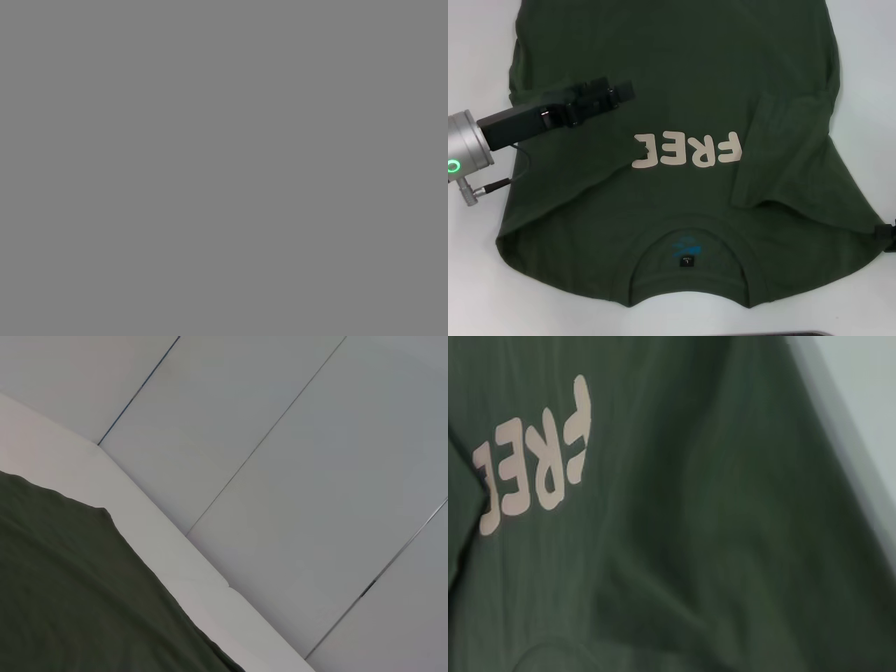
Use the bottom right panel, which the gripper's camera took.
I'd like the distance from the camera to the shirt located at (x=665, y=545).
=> 10.1 in
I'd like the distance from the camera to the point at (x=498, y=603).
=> 16.7 in
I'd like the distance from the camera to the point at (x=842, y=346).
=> 8.3 in
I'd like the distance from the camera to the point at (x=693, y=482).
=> 9.7 in
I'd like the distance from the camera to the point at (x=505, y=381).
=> 15.9 in
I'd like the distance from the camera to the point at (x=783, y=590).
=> 8.8 in
